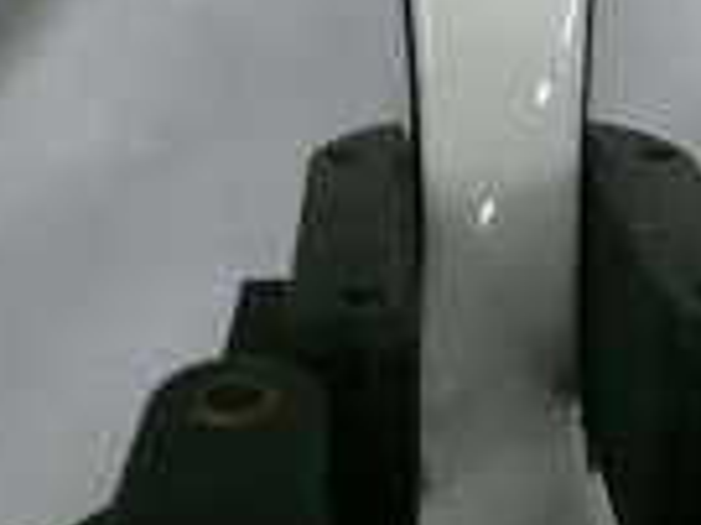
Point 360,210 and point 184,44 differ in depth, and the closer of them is point 360,210.
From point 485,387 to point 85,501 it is 5.4cm.
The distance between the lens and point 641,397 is 7.8cm.
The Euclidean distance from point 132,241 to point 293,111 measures 2.2cm.
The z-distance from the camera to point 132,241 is 12.4cm.
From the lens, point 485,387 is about 9.2cm away.
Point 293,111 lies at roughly 12.2cm from the camera.
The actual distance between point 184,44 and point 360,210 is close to 4.5cm.
